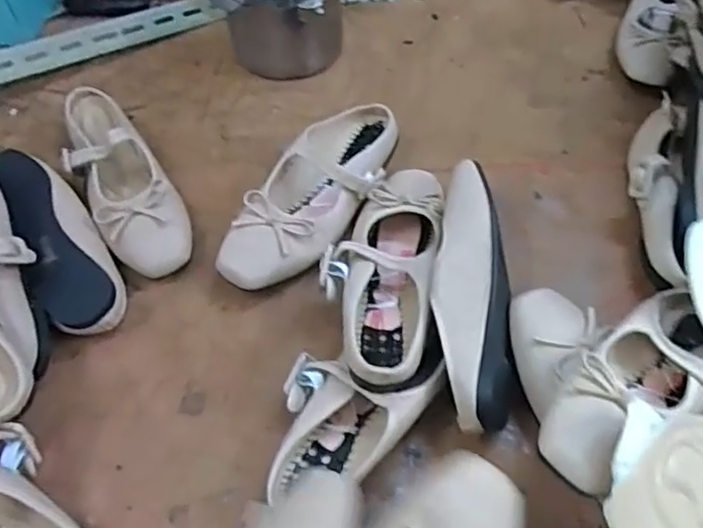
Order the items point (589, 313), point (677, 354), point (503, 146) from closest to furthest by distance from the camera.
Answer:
point (677, 354), point (589, 313), point (503, 146)

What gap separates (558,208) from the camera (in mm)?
599

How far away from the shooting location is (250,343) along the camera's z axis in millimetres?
531

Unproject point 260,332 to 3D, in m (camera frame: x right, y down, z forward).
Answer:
(-0.078, 0.059, 0.538)

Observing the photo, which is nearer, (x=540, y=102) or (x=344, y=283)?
(x=344, y=283)

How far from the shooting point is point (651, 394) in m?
0.45

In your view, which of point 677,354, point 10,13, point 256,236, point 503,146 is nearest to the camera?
point 677,354

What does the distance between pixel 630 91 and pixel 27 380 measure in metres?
0.68

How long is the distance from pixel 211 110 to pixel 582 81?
440 millimetres

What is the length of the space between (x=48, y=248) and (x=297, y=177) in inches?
9.03

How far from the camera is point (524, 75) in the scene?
0.73m

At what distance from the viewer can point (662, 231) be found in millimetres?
525

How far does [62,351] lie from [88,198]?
0.519ft

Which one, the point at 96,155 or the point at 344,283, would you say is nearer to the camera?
the point at 344,283

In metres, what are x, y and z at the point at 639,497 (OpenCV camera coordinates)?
(0.160, 0.129, 0.340)

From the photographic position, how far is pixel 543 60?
74.6 cm

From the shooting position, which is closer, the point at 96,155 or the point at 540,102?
the point at 96,155

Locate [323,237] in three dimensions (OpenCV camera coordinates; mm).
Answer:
(-25, -24, 560)

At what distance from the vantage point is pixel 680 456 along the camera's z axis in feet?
1.18

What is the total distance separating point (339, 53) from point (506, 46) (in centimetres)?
21.1

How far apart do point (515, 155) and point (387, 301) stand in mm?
240

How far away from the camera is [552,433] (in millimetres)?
375

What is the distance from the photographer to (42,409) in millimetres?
508
